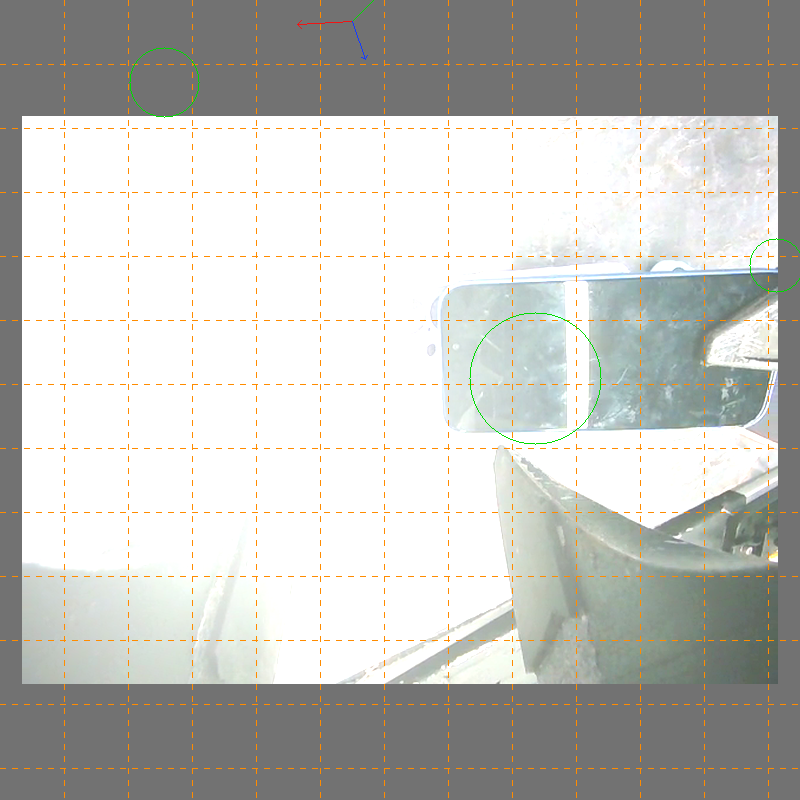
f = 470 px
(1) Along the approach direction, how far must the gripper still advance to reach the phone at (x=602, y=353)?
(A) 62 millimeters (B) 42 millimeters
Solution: A
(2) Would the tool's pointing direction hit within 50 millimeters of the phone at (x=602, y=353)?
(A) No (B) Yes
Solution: A
